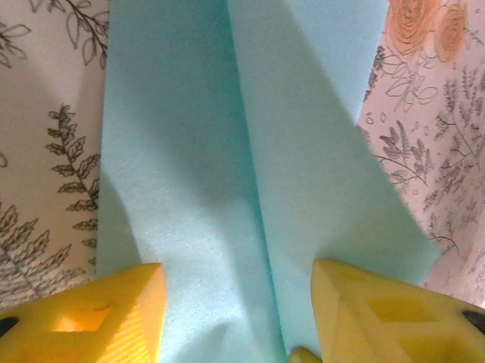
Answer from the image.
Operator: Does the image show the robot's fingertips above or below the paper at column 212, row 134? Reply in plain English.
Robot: In the image, the robot's fingertips are below the paper at column 212, row 134.
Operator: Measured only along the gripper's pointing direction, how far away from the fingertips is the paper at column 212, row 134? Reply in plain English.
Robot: In the gripper's forward direction, the gap from the tips to the paper at column 212, row 134 measures 1.8 cm.
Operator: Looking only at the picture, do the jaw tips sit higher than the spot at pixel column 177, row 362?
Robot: Yes.
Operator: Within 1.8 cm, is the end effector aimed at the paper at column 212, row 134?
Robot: no
